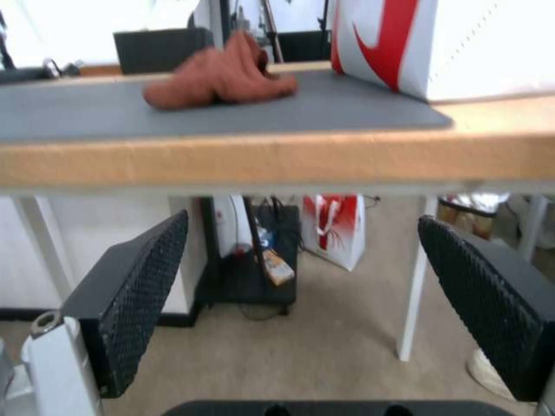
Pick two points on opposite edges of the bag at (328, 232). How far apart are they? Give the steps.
True size: about 33.5 cm
Edges: (301, 232), (365, 232)
Size in the image = 365 - 301 = 64 px
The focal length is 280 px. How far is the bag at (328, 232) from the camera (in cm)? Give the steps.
Depth = focal length * true size / size in the image = 280 * 33.5 / 64 = 146.6 cm
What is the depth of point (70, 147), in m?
0.201
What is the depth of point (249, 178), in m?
0.194
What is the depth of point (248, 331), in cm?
114.7
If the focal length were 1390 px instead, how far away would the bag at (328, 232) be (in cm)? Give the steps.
Depth = focal length * true size / size in the image = 1390 * 33.5 / 64 = 727.6 cm
